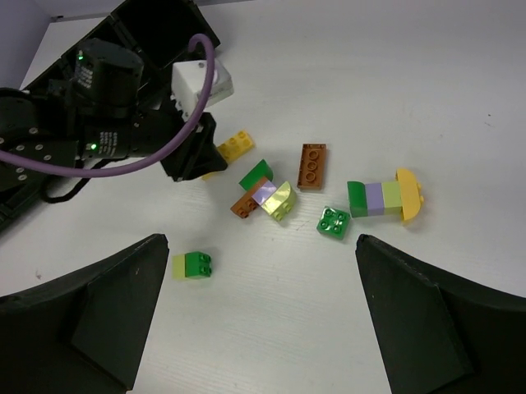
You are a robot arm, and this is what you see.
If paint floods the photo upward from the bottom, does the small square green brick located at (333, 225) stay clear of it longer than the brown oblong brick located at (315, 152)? no
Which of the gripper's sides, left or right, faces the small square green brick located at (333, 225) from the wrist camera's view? right
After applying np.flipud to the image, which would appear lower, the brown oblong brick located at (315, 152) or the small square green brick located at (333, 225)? the brown oblong brick
